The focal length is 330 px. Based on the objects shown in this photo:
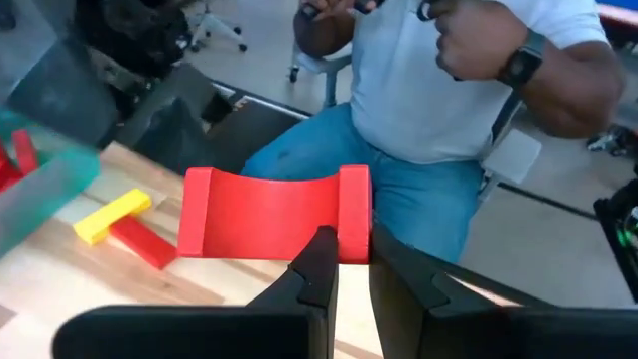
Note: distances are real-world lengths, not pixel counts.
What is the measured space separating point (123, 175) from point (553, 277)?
1811 mm

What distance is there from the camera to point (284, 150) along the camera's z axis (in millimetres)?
909

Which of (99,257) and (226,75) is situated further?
(226,75)

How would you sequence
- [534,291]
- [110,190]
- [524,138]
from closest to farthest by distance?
[110,190], [524,138], [534,291]

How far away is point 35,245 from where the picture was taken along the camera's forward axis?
0.333m

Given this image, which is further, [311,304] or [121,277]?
[121,277]

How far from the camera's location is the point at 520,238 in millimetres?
1670

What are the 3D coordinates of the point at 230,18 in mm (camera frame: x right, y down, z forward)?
(-877, -1587, 3224)

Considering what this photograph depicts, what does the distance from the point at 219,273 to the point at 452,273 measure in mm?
284

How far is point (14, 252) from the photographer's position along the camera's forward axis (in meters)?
0.324

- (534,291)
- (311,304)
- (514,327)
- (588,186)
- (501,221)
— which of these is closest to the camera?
(514,327)

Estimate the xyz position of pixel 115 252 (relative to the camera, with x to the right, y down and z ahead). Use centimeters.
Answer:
(-21.8, 7.8, 34.6)

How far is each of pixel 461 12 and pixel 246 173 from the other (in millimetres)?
658

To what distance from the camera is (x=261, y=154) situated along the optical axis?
0.922 meters

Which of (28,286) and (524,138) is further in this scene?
(524,138)

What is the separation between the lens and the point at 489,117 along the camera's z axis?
762mm

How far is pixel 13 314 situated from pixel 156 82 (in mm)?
270

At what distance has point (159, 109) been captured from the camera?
0.566 feet

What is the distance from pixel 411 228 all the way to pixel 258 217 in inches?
27.77

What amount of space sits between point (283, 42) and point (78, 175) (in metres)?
2.925

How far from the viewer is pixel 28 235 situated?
340mm

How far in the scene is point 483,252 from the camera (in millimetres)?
1552

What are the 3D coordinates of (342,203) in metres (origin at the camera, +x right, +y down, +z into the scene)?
(0.007, 0.007, 0.101)
